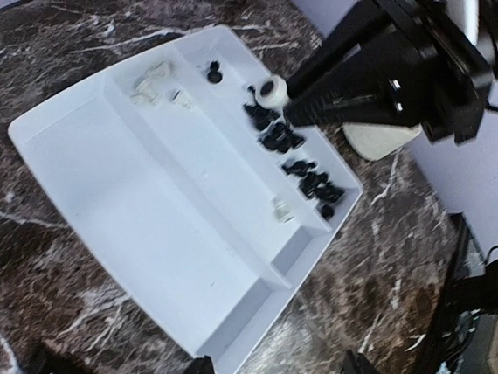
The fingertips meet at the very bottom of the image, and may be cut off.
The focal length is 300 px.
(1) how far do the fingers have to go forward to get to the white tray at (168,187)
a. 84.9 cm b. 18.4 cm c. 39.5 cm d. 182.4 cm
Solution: b
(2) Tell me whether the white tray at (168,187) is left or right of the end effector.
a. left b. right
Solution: a
